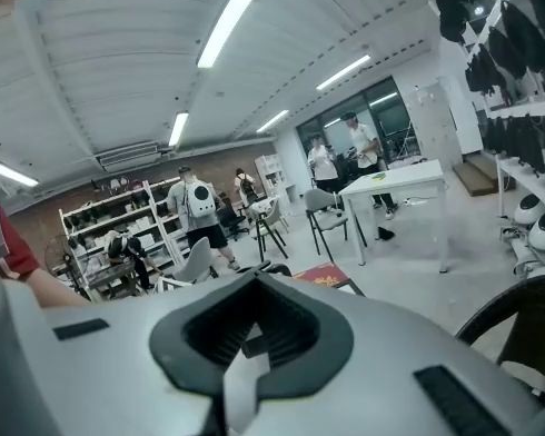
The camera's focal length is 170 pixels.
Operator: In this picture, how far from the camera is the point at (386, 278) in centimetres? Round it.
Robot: roughly 129 cm
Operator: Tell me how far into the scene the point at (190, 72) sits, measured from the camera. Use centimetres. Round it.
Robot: roughly 165 cm
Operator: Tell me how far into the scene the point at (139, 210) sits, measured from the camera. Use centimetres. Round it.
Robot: roughly 303 cm
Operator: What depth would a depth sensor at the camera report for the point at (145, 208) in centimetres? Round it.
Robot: roughly 312 cm
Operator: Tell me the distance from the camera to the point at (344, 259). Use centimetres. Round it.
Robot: roughly 180 cm
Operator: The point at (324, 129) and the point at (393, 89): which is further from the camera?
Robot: the point at (324, 129)
